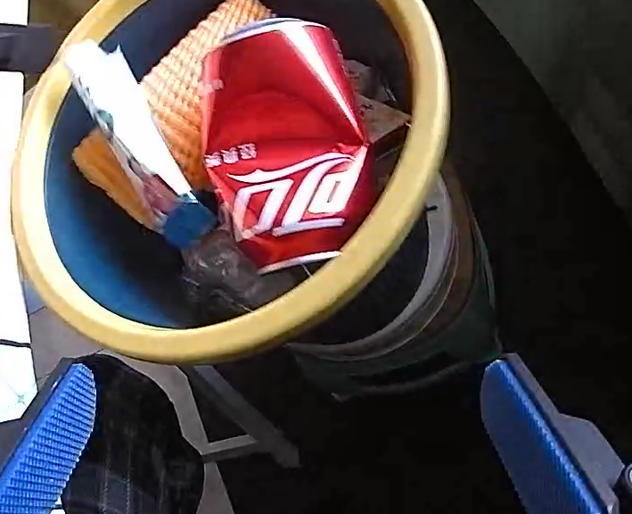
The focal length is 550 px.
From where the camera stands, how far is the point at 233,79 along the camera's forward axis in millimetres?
231

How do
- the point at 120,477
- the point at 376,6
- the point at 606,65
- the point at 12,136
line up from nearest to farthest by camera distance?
the point at 376,6 < the point at 12,136 < the point at 120,477 < the point at 606,65

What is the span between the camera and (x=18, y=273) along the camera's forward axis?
0.260 metres

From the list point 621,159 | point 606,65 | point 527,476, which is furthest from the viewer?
point 621,159

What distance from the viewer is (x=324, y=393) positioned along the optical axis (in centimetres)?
83.5

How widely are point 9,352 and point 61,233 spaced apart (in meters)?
0.073

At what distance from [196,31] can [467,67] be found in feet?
2.229

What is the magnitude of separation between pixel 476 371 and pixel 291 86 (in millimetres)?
645

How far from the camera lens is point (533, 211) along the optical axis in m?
0.771

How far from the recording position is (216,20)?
282 mm

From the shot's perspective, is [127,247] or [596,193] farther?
[596,193]

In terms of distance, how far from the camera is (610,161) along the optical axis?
2.097 feet

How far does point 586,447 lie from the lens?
79 millimetres

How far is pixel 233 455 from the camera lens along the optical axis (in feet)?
2.764

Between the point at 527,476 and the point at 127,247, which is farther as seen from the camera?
the point at 127,247

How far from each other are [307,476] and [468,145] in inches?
22.47

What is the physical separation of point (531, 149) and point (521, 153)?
1.8cm

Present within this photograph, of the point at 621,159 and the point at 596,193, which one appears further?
the point at 596,193

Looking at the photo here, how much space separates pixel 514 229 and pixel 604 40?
34.4 cm

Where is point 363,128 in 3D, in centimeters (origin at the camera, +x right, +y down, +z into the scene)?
(2.1, -5.5, 23.5)

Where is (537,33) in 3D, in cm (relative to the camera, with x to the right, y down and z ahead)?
(30.4, -29.6, 65.9)

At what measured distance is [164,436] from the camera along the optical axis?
1.531 ft

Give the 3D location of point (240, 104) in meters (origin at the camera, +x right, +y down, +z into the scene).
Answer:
(-0.033, -0.066, 0.233)
